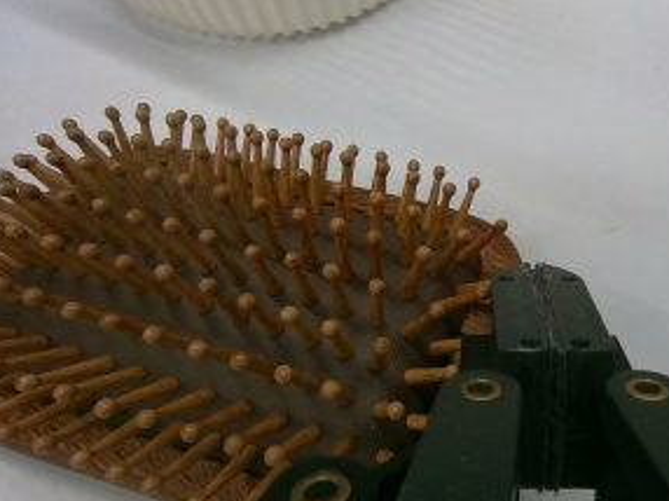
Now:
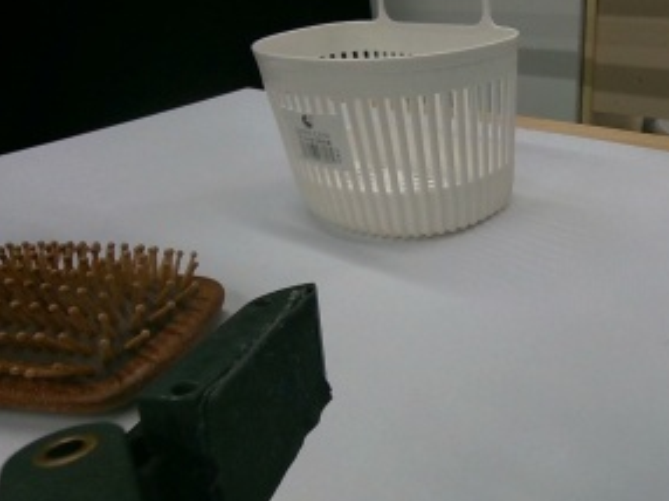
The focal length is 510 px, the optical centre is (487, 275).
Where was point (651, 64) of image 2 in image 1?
out of view
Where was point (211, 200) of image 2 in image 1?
out of view
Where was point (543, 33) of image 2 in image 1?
out of view
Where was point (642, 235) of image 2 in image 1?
[601, 39]
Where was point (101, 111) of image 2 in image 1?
out of view
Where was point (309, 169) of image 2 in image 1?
out of view
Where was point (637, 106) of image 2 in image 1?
out of view
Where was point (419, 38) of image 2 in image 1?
out of view
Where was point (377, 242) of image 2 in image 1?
[213, 45]
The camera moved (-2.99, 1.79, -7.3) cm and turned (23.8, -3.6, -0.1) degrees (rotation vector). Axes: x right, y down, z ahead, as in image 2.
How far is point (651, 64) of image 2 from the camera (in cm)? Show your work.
In image 1: out of view, so can't triangulate
Estimated depth ≈ 134.0 cm
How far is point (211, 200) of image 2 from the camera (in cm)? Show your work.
In image 1: out of view, so can't triangulate
Estimated depth ≈ 35.8 cm
